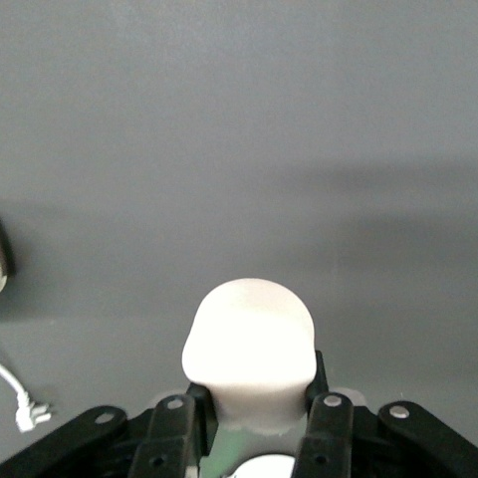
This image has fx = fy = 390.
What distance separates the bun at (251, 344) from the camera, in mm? Approximately 135 millimeters
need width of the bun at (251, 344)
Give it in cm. Approximately 4.9 centimeters
